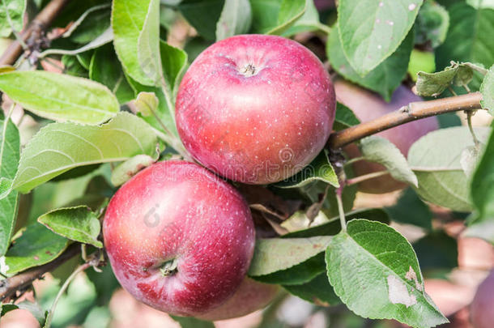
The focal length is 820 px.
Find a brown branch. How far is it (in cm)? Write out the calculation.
Pixel: (406, 117)
Edge pixels: (328, 142), (480, 94)
Size in pixels = √((480 − 328)² + (142 − 94)²) = 159 px
True size ≈ 7.2 cm
Depth = focal length × true size / size in pixels = 820 × 7.2 / 159 = 37.1 cm
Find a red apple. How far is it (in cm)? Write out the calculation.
Pixel: (255, 108)
Edge pixels: (176, 117), (333, 98)
Size in pixels = √((333 − 176)² + (117 − 98)²) = 158 px
True size ≈ 7.2 cm
Depth = focal length × true size / size in pixels = 820 × 7.2 / 158 = 37.4 cm
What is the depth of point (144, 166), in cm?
40.6
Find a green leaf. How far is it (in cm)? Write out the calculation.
Pixel: (81, 148)
Edge pixels: (19, 164), (149, 129)
Size in pixels = √((149 − 19)² + (164 − 129)²) = 135 px
True size ≈ 6.4 cm
Depth = focal length × true size / size in pixels = 820 × 6.4 / 135 = 38.9 cm
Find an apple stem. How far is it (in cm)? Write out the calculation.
Pixel: (366, 177)
Edge pixels: (347, 182), (388, 172)
Size in pixels = √((388 − 347)² + (182 − 172)²) = 42 px
True size ≈ 2.3 cm
Depth = focal length × true size / size in pixels = 820 × 2.3 / 42 = 44.9 cm
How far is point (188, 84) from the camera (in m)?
0.383
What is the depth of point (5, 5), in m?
0.460
